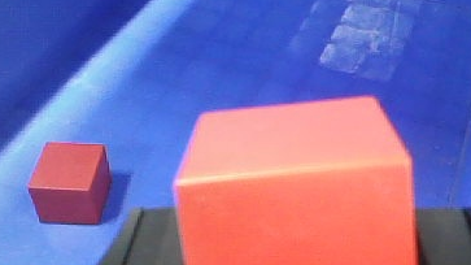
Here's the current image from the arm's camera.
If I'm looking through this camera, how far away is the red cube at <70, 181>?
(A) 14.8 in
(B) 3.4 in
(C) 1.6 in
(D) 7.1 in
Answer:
A
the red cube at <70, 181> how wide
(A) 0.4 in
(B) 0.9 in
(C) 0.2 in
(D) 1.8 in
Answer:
D
